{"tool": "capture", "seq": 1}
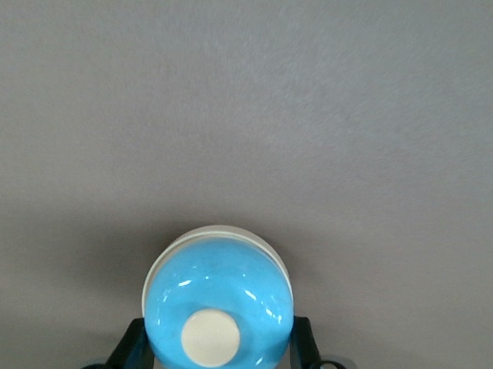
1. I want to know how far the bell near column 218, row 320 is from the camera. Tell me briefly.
I'd estimate 12.3 centimetres.
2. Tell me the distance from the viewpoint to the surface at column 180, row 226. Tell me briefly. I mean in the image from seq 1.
I'd say 16.6 centimetres.
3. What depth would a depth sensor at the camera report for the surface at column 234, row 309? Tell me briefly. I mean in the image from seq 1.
It's roughly 12.6 centimetres from the lens.
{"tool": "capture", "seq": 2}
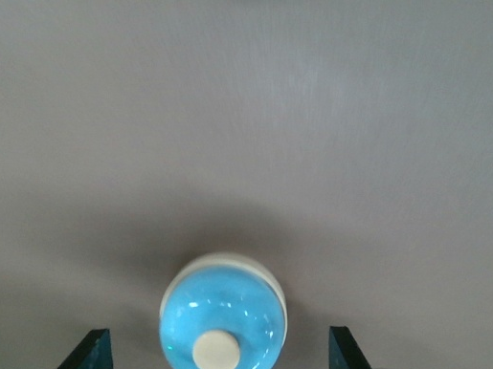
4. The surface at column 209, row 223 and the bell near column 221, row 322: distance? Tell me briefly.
Somewhere around 5.2 centimetres.
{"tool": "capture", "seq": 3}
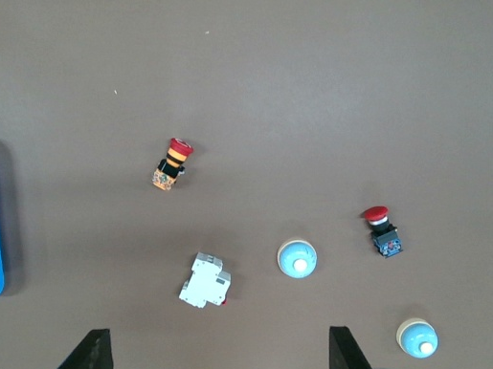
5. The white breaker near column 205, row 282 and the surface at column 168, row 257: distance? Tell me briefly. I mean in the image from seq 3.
About 7.8 centimetres, straight-line.
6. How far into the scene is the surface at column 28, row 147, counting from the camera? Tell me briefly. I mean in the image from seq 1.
Approximately 16.4 centimetres.
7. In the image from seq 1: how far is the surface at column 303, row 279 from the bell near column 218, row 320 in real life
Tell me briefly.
5.6 centimetres
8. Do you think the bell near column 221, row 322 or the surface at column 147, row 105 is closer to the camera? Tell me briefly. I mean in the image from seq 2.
The bell near column 221, row 322 is closest.
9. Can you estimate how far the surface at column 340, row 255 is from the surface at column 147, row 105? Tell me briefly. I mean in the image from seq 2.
The distance is about 12.1 centimetres.
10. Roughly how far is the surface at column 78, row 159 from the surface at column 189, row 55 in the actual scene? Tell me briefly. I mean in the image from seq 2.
~7.6 centimetres
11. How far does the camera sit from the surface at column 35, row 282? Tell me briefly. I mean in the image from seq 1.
That's 16.8 centimetres.
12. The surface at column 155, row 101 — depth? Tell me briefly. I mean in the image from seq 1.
That's 16.3 centimetres.
